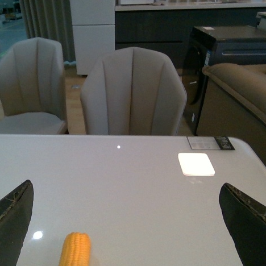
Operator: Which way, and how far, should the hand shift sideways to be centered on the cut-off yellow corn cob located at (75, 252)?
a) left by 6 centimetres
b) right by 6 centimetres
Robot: a)
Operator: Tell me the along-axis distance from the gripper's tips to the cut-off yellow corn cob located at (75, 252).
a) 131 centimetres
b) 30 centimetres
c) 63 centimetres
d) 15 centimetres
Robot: d)
